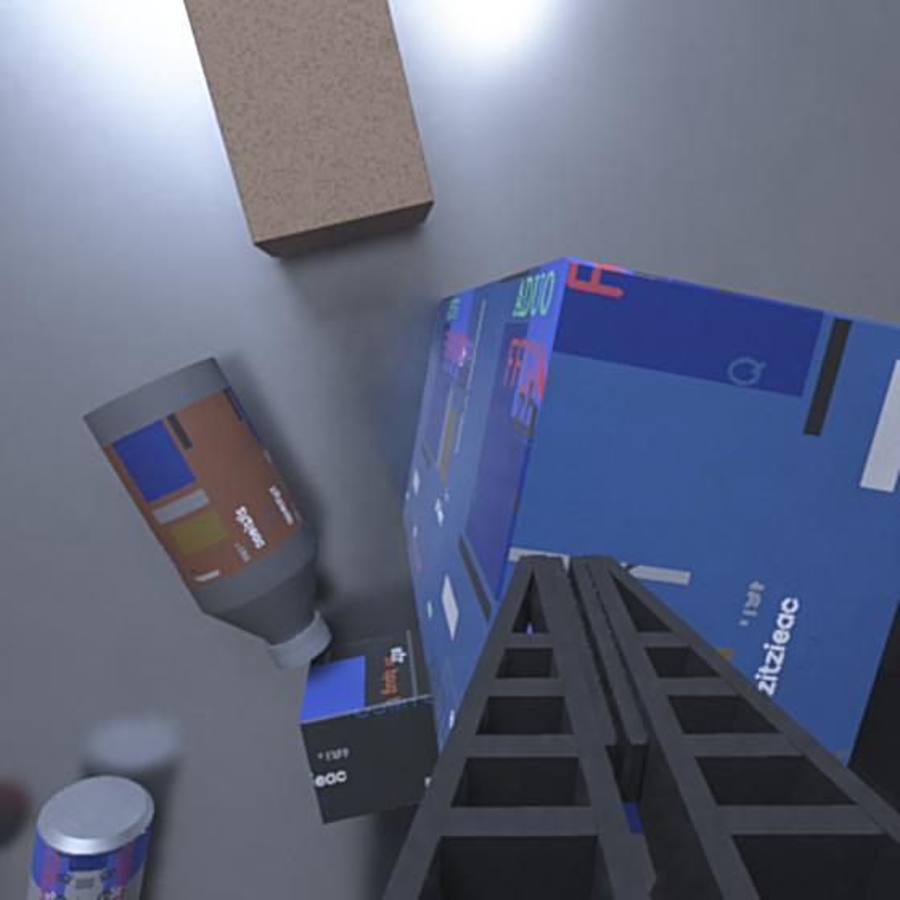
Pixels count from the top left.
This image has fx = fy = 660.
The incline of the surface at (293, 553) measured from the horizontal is 52 degrees.
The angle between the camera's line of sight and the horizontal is 77 degrees.
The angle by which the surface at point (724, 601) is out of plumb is 90 degrees.
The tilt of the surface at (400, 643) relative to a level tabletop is 90 degrees.
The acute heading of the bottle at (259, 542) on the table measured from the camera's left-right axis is 65 degrees.
